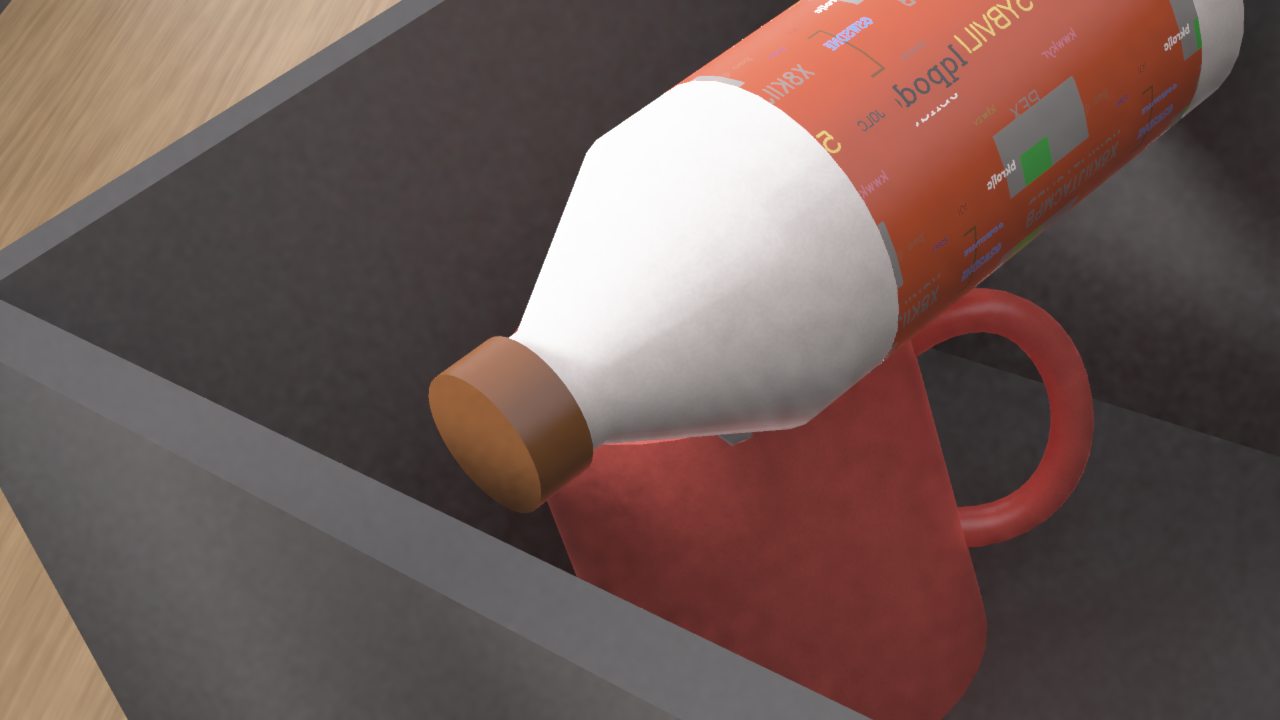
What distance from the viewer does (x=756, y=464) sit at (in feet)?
1.562

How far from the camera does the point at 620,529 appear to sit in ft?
1.617

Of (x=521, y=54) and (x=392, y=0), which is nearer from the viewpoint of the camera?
(x=521, y=54)

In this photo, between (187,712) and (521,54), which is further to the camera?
(521,54)

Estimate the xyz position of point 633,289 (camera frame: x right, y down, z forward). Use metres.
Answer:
(-0.001, -0.013, 0.410)

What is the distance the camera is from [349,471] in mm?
371

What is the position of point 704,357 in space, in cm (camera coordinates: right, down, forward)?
(1.2, 0.0, 41.2)

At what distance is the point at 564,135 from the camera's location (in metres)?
0.562

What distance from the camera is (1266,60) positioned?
19.69 inches

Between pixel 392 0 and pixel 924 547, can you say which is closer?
pixel 924 547

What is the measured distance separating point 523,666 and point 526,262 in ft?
0.803

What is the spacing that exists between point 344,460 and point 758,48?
162 mm

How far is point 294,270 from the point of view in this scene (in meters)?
0.519

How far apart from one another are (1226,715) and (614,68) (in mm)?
213

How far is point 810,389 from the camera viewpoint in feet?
1.391

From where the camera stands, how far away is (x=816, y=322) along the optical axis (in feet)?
1.358

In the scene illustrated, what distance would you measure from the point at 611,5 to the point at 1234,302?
0.168m
